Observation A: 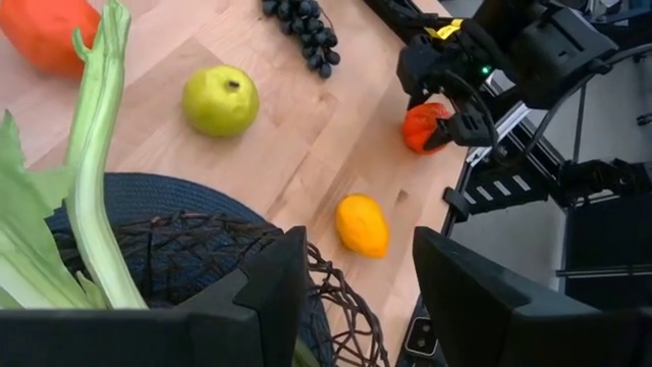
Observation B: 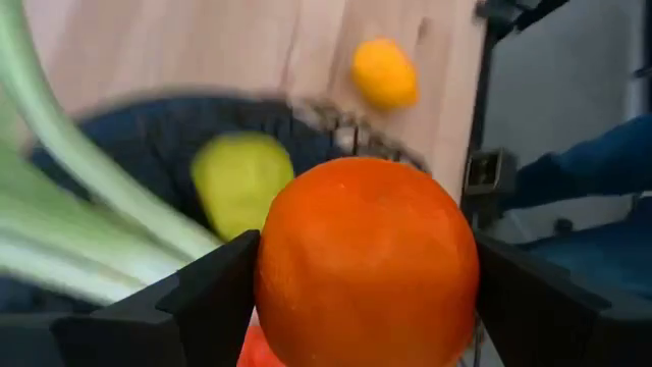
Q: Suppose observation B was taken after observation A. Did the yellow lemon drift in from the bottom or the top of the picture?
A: the bottom
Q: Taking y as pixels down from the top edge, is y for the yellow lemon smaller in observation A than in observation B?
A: no
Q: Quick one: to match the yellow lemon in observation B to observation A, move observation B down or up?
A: down
